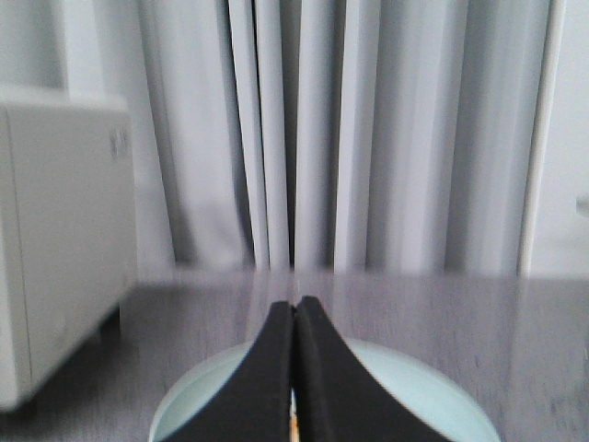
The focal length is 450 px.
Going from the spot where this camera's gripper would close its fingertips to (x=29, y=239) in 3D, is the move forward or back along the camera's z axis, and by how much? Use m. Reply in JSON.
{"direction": "forward", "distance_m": 0.163}

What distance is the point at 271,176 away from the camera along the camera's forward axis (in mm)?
623

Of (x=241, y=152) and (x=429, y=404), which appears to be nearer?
(x=429, y=404)

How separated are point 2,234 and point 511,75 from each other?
0.595 meters

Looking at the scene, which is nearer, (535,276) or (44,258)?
(44,258)

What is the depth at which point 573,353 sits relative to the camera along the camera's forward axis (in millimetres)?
418

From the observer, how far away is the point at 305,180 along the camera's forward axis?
62.9 cm

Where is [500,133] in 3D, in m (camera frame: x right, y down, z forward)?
(0.273, -0.106, 0.613)

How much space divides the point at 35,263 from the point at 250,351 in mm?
253

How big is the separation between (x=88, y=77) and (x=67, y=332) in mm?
421

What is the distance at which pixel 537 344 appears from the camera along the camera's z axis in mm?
432

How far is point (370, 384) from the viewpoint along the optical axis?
75 millimetres

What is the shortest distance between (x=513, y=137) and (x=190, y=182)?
0.454 meters

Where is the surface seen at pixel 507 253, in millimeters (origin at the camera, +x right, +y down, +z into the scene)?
(296, 60, 641)

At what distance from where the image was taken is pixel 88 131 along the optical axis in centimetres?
35.1

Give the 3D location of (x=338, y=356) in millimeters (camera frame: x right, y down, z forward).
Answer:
(7, 27, 84)

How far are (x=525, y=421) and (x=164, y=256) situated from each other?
0.482 meters

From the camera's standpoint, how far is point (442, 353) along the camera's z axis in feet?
1.349

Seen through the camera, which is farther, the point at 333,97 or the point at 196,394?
the point at 333,97

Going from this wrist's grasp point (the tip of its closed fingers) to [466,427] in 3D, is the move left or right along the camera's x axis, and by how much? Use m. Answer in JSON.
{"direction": "right", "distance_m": 0.103}

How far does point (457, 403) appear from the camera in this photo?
0.296 meters

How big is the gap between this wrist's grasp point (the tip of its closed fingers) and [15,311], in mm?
229

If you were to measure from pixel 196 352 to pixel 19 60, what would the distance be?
0.501m

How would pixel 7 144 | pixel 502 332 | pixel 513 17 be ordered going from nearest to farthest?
pixel 7 144 → pixel 502 332 → pixel 513 17

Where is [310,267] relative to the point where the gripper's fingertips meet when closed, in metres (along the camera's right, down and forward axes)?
(0.017, 0.050, 0.539)

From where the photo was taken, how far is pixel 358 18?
58.6 cm

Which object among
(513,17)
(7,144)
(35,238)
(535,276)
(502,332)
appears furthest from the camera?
(535,276)
